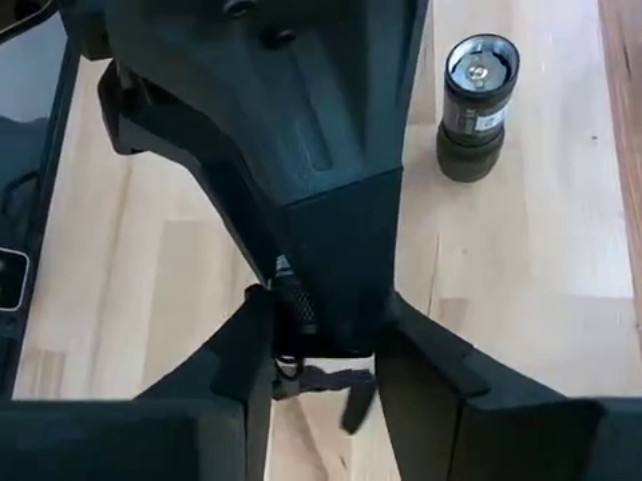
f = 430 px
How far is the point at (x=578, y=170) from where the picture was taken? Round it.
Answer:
25 centimetres.
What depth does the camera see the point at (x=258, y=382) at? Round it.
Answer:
7 centimetres.
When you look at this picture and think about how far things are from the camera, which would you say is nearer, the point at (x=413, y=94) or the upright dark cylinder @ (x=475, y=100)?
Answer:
The upright dark cylinder @ (x=475, y=100).
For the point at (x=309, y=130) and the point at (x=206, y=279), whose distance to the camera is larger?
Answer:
The point at (x=206, y=279).
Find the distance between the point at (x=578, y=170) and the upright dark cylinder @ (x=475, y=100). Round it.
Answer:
10 centimetres.
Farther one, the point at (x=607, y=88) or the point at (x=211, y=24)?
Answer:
The point at (x=607, y=88).
